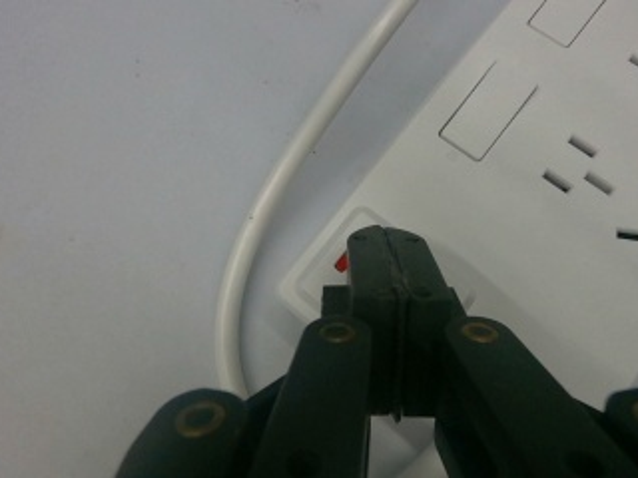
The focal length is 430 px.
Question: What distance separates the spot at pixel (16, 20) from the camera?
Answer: ~172 millimetres

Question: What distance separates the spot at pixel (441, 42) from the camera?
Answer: ~151 millimetres

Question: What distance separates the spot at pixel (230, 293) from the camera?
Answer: ~136 millimetres

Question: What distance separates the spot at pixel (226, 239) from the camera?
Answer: ~144 millimetres

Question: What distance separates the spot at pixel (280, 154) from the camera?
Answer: ~148 millimetres

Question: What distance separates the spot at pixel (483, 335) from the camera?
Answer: ~69 millimetres

